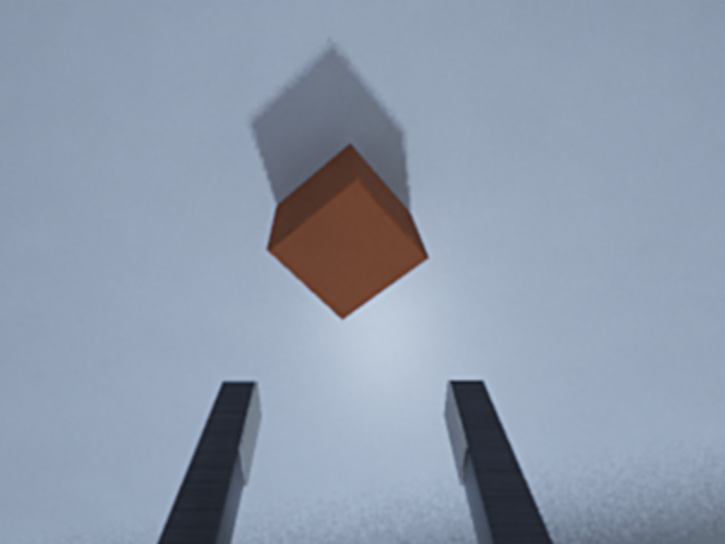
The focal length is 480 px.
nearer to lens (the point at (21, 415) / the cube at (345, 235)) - the cube at (345, 235)
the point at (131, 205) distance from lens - 22.2 cm
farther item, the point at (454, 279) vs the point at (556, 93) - the point at (454, 279)
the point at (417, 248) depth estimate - 19.2 cm
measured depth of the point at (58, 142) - 20.4 cm
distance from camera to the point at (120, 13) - 18.0 cm
